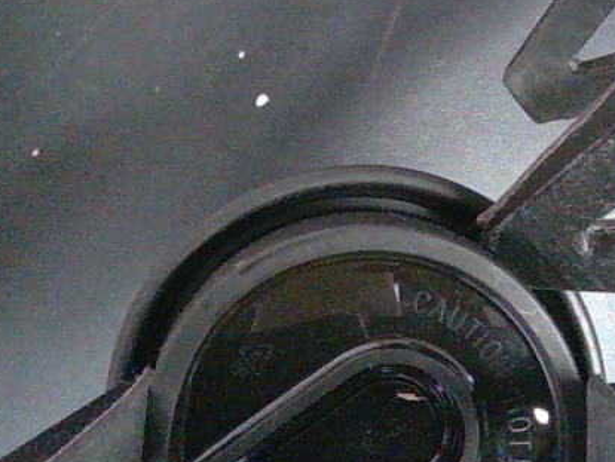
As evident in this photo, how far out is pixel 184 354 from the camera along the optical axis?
0.089 meters

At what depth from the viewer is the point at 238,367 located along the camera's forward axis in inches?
3.60

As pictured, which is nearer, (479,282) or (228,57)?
(479,282)

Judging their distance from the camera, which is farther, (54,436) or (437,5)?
(437,5)

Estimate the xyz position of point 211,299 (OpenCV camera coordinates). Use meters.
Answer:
(-0.014, 0.010, 0.089)

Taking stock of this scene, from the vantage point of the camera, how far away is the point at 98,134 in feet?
0.691

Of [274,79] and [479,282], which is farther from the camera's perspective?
[274,79]

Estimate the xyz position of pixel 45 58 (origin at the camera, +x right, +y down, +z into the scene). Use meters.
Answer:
(-0.090, -0.060, 0.210)

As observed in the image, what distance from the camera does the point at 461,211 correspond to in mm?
100

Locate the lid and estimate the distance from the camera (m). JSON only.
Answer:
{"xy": [357, 415], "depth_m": 0.093}

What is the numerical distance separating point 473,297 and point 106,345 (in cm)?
16.1

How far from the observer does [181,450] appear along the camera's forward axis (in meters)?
0.091

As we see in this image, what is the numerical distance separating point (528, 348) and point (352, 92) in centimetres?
13.6

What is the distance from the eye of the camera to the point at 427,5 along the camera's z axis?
0.203 m

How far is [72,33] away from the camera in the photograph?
0.685 feet

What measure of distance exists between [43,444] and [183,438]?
0.85 inches

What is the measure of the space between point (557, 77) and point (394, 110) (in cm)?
8.4

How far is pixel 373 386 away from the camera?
9.2 centimetres
